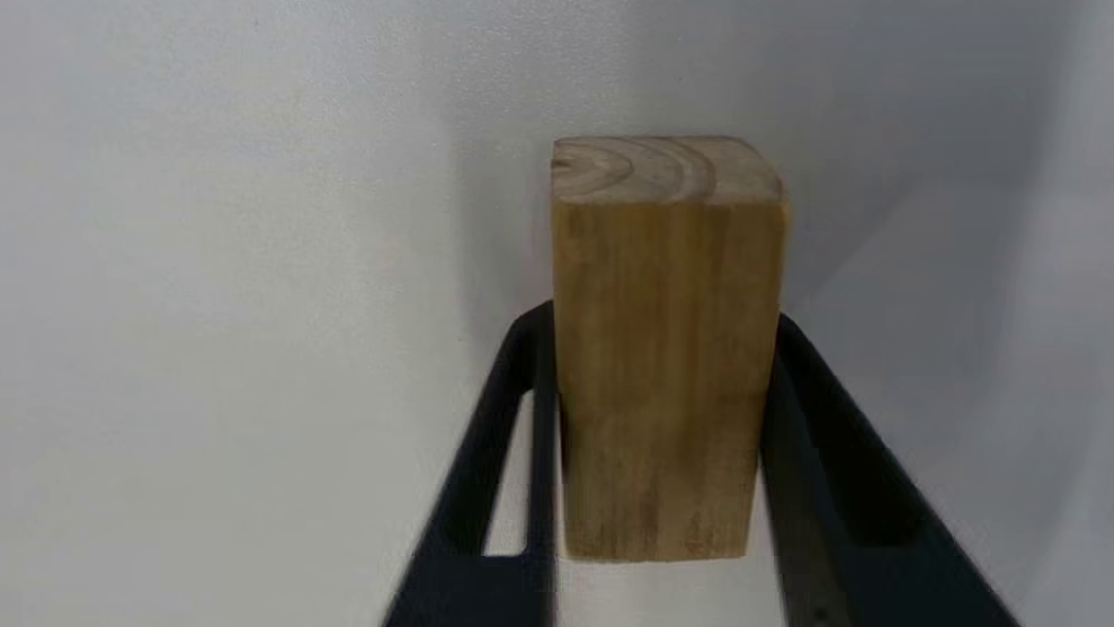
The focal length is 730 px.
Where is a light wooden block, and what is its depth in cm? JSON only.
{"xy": [668, 350], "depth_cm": 9.3}
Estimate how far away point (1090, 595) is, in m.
0.149
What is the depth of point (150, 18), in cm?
11.0
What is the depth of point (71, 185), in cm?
12.6
